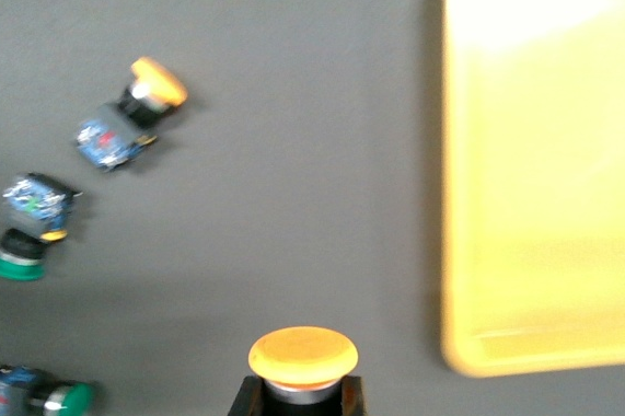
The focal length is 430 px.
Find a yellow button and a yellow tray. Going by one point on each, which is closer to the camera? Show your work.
Yellow button: pixel (294, 357), depth ~ 14.6 cm
Yellow tray: pixel (555, 174), depth ~ 34.4 cm
Comparison: 14.6 < 34.4
Closer: yellow button
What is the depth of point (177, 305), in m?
0.363
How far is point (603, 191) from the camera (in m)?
0.350
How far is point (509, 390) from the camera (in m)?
0.400
